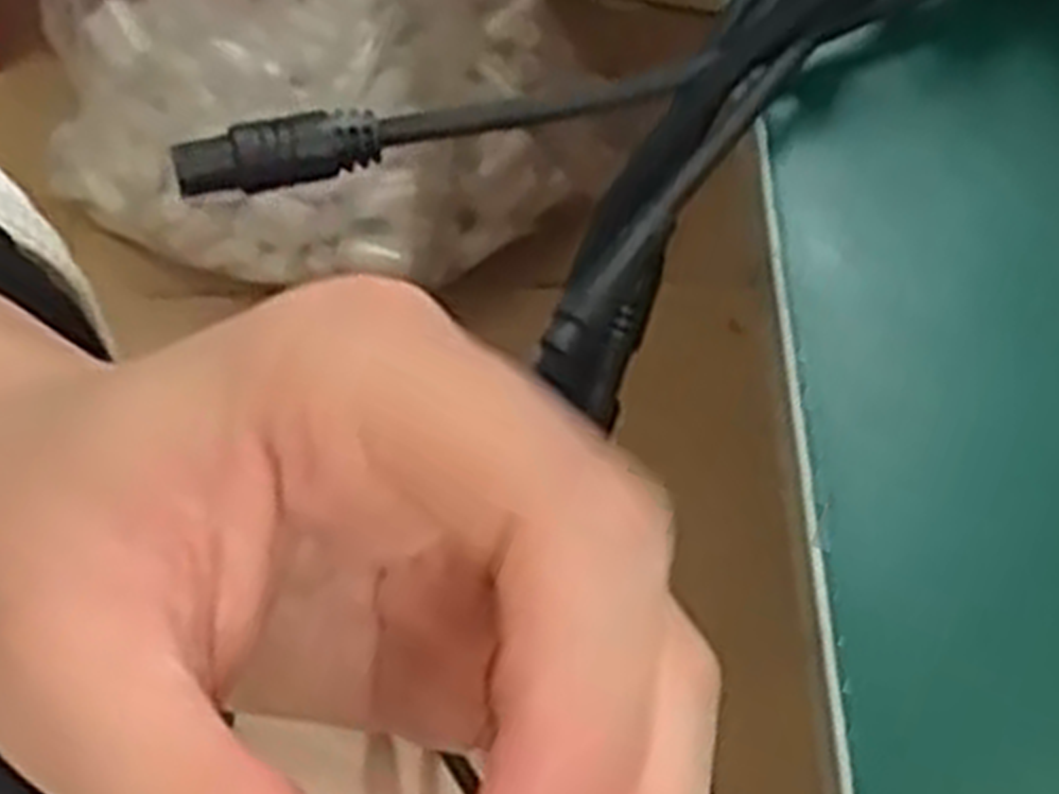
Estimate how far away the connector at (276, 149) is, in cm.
25.8
